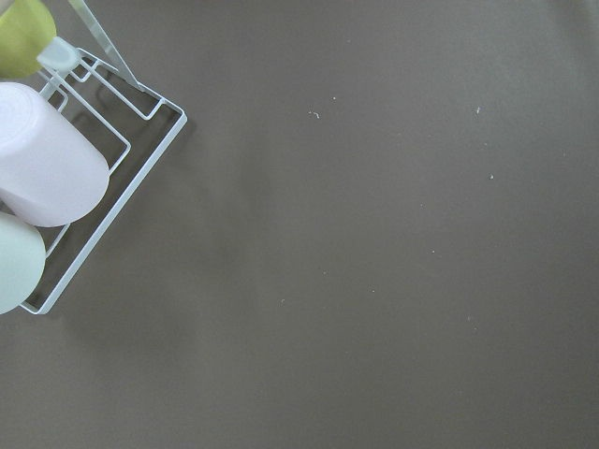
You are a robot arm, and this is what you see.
> How far off is the surface at (55, 93) from whoever took this picture?
(a) 67.7 cm (b) 108.5 cm (c) 42.3 cm
(c) 42.3 cm
> The surface at (192, 364) is how far from the camera?
(a) 38.3 cm (b) 71.9 cm (c) 135.1 cm
(a) 38.3 cm
> I'm wondering how far the surface at (273, 309) is from the surface at (25, 202).
(a) 21.1 cm (b) 34.3 cm
(a) 21.1 cm
> Which is farther from the spot the photo was taken from, the surface at (273, 309) or the surface at (25, 202)?
(a) the surface at (25, 202) (b) the surface at (273, 309)
(b) the surface at (273, 309)
